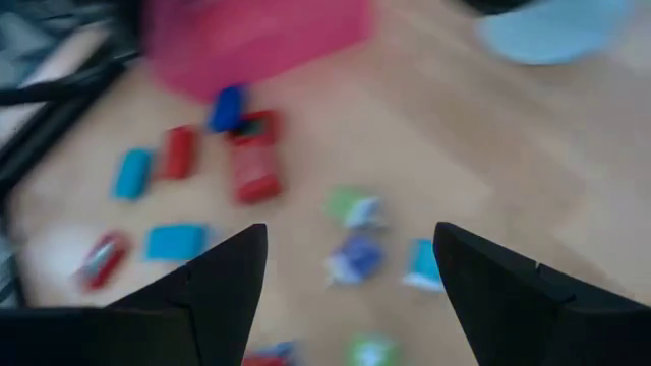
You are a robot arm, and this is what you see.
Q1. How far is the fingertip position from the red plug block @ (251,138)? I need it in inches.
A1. 9.9 inches

